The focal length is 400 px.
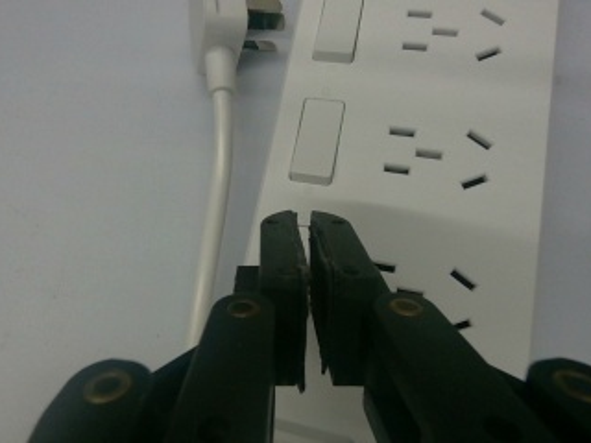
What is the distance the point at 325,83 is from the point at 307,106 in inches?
0.40

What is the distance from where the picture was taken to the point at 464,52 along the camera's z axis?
0.135m

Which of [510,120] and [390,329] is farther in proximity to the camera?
[510,120]

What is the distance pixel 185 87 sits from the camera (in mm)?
172

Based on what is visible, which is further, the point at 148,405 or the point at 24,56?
the point at 24,56

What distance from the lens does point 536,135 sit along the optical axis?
0.417 ft

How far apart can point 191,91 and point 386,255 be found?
0.110 metres

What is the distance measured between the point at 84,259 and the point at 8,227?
0.135ft

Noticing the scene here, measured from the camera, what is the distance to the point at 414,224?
0.410 ft

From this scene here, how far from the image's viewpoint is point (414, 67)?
0.135 meters

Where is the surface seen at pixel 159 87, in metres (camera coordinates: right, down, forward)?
(-0.060, -0.059, 0.174)

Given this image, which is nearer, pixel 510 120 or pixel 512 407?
pixel 512 407

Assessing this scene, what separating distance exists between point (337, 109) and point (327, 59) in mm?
19

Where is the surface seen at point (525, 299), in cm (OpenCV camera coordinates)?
(6.5, 2.2, 11.8)

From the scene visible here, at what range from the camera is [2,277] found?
0.162 metres

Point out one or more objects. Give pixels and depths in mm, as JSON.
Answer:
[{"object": "plug", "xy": [233, 23], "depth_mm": 141}, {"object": "rectangular rocker switch", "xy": [316, 141], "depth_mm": 133}, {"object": "power strip", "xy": [514, 111], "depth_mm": 129}]

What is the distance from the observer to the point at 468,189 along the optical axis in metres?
0.126

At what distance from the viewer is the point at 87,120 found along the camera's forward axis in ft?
0.571
